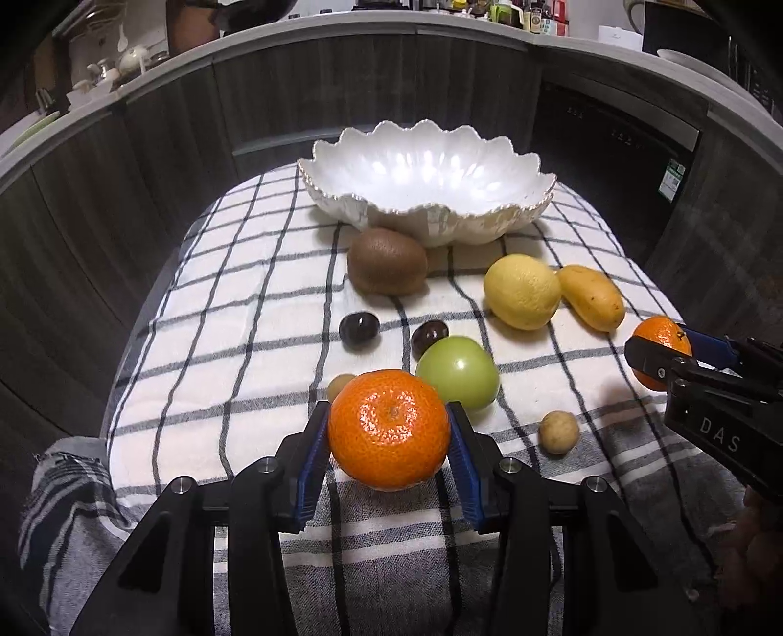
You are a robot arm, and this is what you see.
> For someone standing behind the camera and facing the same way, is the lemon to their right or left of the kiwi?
right
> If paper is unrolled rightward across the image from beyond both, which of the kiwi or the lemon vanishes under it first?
the kiwi
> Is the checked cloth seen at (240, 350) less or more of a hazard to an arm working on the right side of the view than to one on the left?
less
